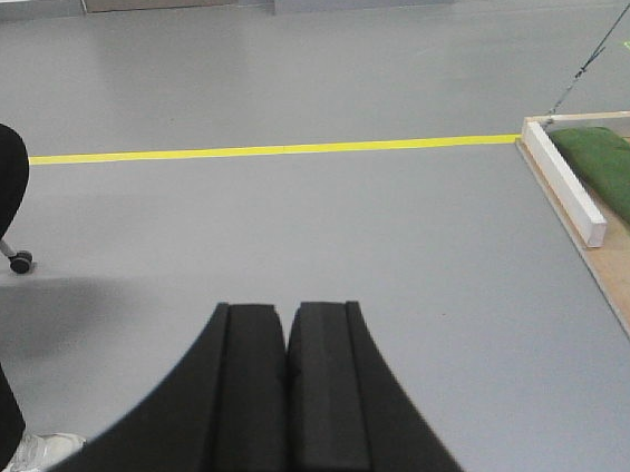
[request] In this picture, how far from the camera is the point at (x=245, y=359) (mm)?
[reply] 116 millimetres.
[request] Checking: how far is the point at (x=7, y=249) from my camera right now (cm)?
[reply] 140.4 centimetres.
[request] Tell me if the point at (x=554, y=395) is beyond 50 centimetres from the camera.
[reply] Yes.
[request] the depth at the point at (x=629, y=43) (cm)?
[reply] 229.7 centimetres.
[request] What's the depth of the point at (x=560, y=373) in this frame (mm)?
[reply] 1118 millimetres.
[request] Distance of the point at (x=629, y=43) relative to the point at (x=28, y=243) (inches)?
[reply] 93.4 inches.
